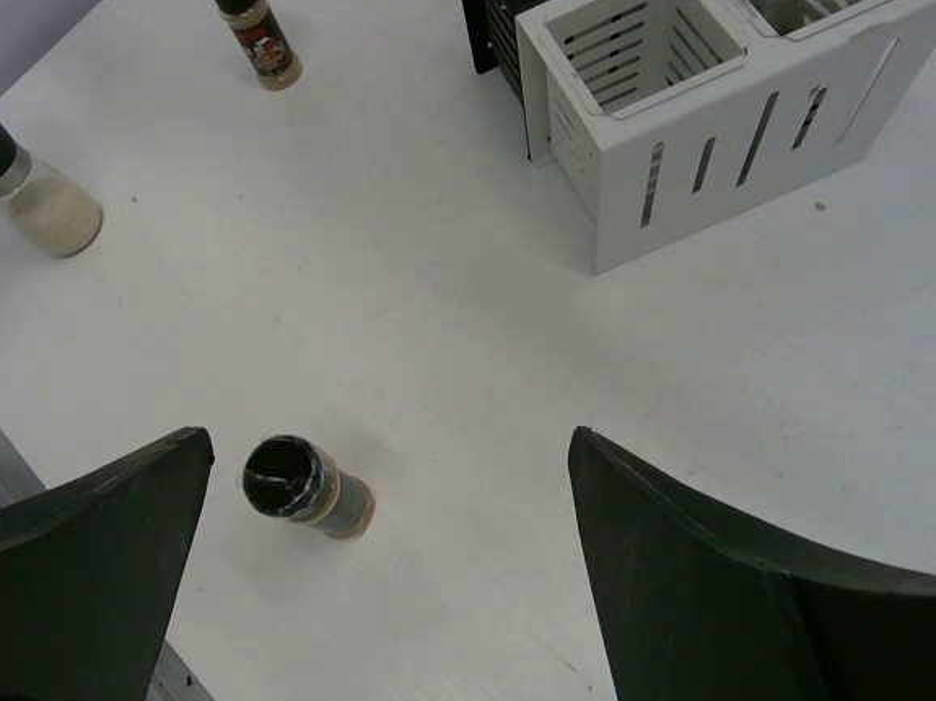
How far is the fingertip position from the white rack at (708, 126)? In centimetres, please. 27.6 cm from the fingertips.
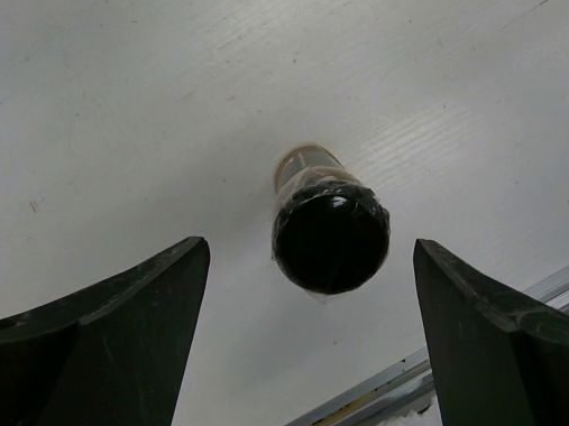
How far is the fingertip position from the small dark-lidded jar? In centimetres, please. 0.9 cm from the fingertips.
